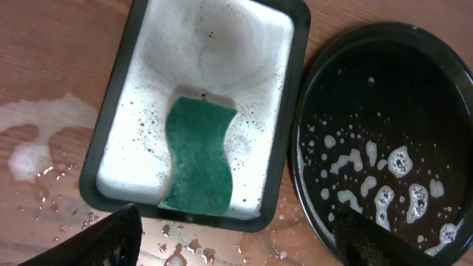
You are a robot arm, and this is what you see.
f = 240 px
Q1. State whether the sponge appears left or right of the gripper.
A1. left

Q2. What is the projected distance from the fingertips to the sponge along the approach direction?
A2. ~13.4 cm

